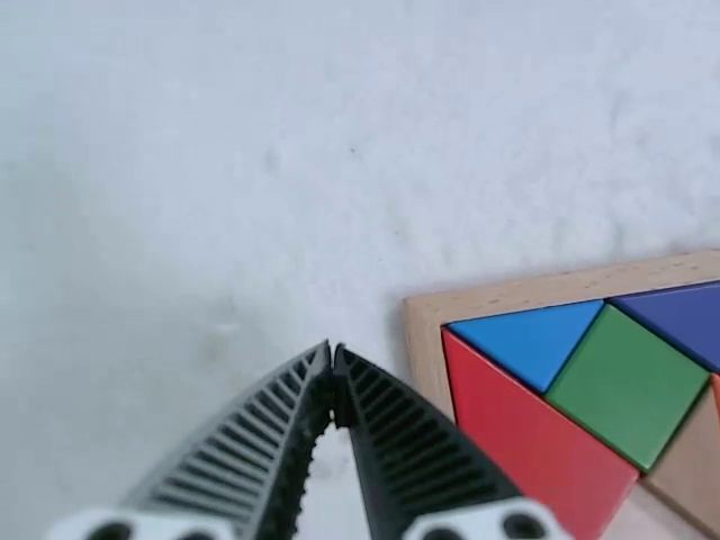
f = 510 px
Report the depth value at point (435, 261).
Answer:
16.3 centimeters.
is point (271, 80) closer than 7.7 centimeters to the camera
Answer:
No.
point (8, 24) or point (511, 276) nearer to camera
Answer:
Point (511, 276).
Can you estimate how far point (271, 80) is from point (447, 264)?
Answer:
8.8 centimeters.
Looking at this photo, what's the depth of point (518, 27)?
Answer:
17.6 centimeters.
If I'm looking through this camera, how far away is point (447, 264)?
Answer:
16.2 centimeters.
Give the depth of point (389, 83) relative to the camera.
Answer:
17.5 centimeters.
